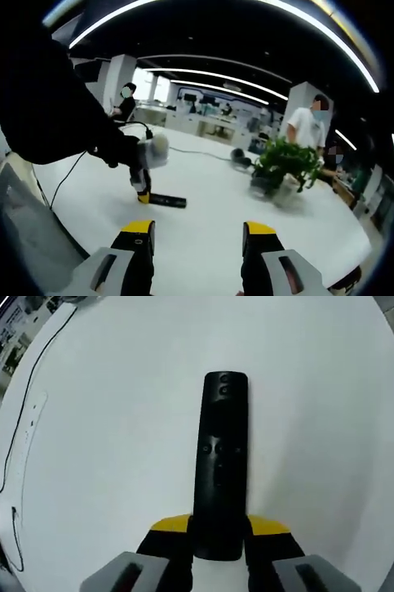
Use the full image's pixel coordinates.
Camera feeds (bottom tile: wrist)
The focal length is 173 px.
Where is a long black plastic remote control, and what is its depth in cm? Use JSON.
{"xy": [220, 465], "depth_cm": 11.4}
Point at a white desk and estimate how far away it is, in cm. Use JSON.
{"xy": [318, 383], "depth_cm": 15.5}
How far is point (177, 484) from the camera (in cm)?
13.5
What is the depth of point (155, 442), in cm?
14.5
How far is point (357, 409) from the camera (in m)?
0.146
